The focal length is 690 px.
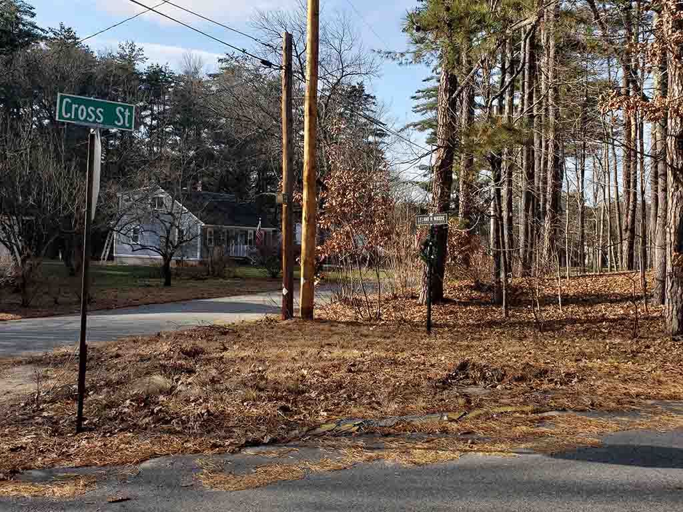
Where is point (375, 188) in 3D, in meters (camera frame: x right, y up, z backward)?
(0.82, 1.62, -16.47)

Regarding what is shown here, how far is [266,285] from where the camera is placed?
101ft

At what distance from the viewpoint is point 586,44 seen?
1412 centimetres

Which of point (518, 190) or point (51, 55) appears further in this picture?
point (51, 55)

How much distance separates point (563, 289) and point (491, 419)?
1296cm

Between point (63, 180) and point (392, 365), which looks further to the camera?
point (63, 180)

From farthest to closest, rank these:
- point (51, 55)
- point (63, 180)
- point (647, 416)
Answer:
point (51, 55)
point (63, 180)
point (647, 416)

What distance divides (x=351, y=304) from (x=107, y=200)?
18.8 m

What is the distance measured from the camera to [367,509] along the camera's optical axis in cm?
410

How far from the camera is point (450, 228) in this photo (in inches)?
721

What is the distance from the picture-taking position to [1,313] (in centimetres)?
1684

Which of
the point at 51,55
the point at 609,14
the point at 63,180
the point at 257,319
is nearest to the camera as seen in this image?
the point at 609,14

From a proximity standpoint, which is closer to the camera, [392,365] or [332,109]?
[392,365]

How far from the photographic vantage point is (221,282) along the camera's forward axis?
31.7 meters

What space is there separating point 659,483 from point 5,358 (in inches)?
343

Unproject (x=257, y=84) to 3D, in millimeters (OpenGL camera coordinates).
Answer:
(-3829, 7856, -31469)

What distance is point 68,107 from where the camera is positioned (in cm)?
596

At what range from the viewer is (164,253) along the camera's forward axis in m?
30.1

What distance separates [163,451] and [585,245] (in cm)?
2177

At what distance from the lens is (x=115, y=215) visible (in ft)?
104

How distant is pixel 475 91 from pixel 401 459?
14.0m

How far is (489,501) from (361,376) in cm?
402

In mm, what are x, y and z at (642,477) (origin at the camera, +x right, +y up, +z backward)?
(2084, -1530, -4762)
